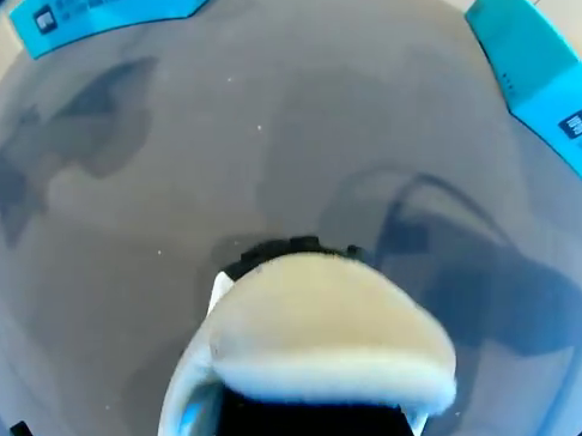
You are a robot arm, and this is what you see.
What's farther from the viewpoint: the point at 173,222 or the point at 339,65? the point at 339,65
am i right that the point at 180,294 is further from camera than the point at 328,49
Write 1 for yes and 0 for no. 0
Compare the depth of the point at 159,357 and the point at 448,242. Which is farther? the point at 448,242
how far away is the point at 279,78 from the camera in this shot 18.0 centimeters
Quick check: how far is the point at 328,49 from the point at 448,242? 19.8 centimeters
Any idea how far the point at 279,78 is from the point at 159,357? 21.5 centimeters
